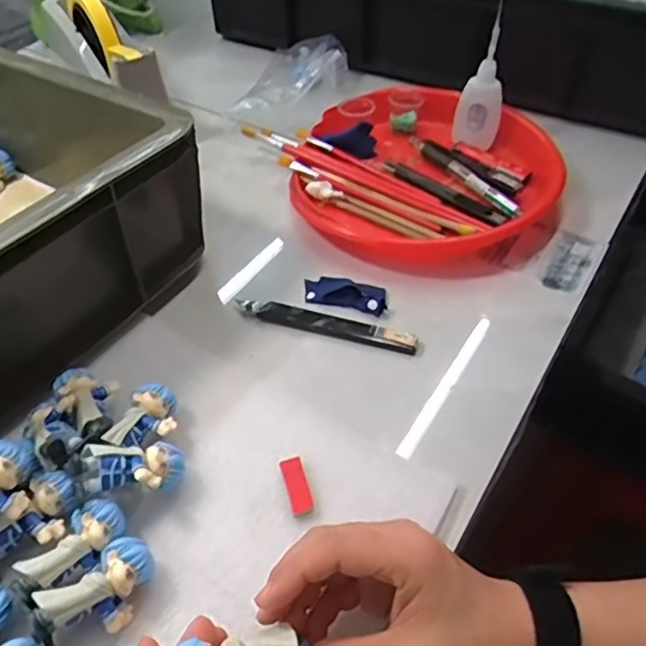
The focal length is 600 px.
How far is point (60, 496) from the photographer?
337 millimetres

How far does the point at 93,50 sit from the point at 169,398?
416mm

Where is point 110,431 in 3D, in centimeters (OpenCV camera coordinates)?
(-12.7, 6.5, 36.0)

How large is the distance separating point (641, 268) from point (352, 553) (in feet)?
2.379

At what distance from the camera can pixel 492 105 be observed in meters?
0.583

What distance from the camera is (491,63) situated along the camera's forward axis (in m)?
0.555

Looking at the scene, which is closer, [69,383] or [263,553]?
[263,553]

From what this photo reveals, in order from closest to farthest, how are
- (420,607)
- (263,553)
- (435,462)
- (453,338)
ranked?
(420,607)
(263,553)
(435,462)
(453,338)

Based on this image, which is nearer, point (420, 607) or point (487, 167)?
point (420, 607)

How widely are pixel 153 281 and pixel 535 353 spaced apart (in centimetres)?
29.3

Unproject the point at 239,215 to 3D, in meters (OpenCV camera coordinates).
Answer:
(-0.075, -0.097, 0.542)

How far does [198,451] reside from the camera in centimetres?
38.1

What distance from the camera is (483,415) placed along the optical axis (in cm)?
40.4

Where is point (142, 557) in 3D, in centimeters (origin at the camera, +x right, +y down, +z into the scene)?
(-9.4, 12.2, 31.2)

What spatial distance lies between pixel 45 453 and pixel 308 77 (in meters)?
0.451

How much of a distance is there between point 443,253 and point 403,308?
0.058m

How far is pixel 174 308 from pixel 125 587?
0.219 meters

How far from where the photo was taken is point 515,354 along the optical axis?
43.9 cm

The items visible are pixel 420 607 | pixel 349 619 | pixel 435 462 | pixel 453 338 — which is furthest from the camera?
pixel 453 338

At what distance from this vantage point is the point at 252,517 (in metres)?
0.350

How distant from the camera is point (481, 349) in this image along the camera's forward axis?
433 millimetres

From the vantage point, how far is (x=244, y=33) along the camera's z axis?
2.555 feet
